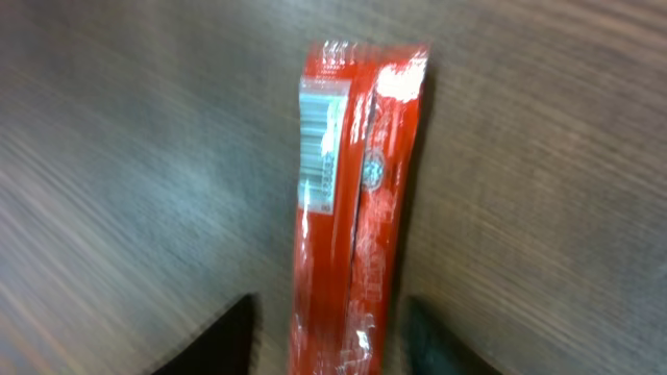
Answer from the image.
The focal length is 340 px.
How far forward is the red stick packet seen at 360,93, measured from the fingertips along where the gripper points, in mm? ~5 millimeters.
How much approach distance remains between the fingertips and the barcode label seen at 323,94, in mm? ~8 millimeters.
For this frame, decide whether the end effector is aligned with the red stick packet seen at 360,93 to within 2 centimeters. No.
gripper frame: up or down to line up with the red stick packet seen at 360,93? Up.
